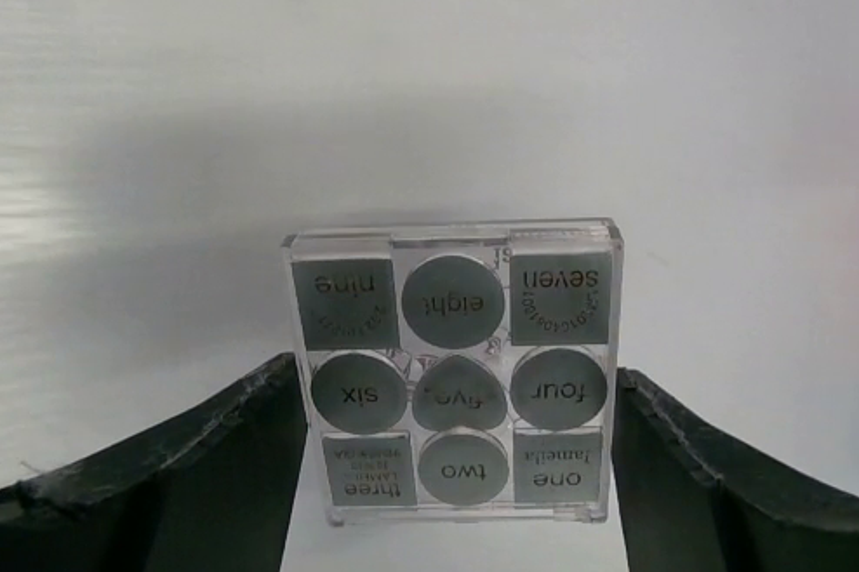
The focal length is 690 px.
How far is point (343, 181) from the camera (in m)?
0.216
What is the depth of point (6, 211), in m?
0.175
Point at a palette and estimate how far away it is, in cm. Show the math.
Pixel: (458, 345)
Edge pixels: (301, 374), (614, 369)
Size in the image = √((614 − 301)² + (374 − 369)²) = 313 px
Real size ≈ 6.3 cm
Distance = focal length × real size ÷ size in the image = 690 × 6.3 ÷ 313 = 13.9 cm
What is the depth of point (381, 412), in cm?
14.3
